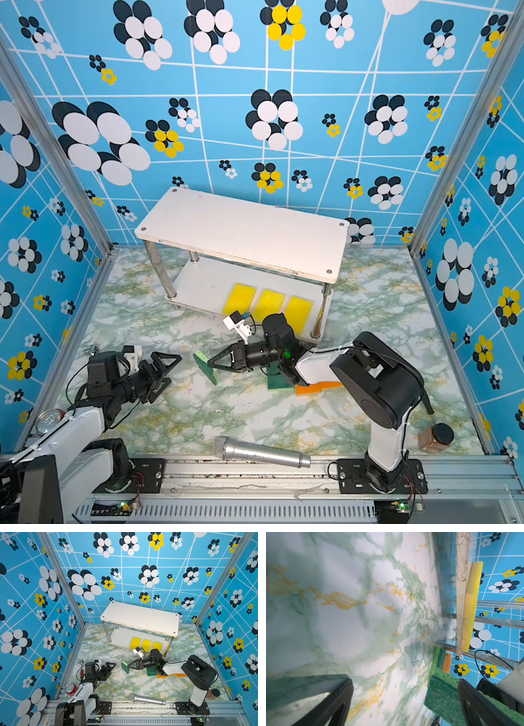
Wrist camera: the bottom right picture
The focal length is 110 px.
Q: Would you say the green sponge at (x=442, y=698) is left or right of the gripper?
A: right
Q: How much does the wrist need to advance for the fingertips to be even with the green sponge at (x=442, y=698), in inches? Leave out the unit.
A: 1.1
